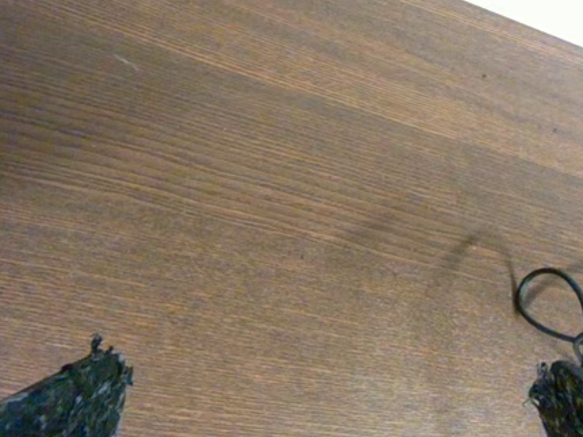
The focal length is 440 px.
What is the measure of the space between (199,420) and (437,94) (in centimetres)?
27.7

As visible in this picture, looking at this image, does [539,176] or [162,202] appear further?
[539,176]

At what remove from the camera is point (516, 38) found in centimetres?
37.4

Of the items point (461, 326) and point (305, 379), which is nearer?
point (305, 379)

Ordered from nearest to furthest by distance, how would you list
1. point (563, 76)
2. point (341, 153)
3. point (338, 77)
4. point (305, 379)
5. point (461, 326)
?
point (305, 379), point (461, 326), point (341, 153), point (338, 77), point (563, 76)

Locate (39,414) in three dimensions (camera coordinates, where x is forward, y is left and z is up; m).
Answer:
(0.073, 0.039, -0.031)

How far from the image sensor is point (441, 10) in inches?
14.39

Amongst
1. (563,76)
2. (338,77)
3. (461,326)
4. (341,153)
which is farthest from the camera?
(563,76)

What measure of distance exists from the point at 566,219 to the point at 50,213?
1.139ft

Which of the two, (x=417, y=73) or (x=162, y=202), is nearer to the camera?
(x=162, y=202)

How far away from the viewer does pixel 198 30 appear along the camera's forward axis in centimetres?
30.8

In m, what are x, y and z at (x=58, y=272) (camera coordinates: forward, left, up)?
(0.240, 0.119, -0.028)

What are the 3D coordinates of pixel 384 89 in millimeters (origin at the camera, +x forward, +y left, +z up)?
(324, -70, 96)

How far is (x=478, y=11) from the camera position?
37.5cm

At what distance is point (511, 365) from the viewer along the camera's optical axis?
0.269m

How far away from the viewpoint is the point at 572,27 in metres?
0.379

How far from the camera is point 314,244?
0.272m

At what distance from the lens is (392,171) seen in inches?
11.85

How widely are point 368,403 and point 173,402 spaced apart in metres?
0.105

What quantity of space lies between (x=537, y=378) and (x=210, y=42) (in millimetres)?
313

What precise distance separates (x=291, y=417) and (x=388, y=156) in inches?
7.06

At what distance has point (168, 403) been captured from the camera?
0.228 metres

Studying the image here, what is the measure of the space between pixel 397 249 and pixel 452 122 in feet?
0.387
